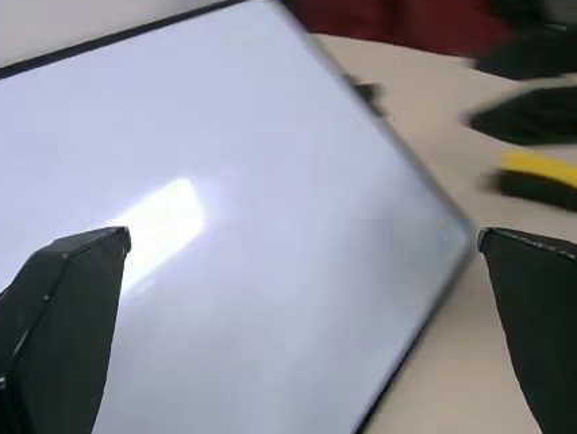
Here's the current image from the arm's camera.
**What's the distance between the eraser at x=553, y=177 and the point at x=45, y=137? (Unit: centimeters) Roughly is fine.**
About 32 cm, straight-line.

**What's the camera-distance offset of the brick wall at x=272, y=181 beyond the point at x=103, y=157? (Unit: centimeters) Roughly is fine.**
I'd need a view that shows the brick wall, and this one doesn't.

**Say which is nearer to the lens: the point at x=41, y=377 or the point at x=507, y=264.**
The point at x=41, y=377, by the look of it.

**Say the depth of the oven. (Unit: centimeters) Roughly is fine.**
This image doesn't seem to have an oven in it.

**Find the distance between the point at x=300, y=158 and the camera. (Unit: centimeters) Roughly is fine.**
The camera is 27 cm from the point at x=300, y=158.

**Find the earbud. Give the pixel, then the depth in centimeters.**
This image doesn't seem to have an earbud in it.

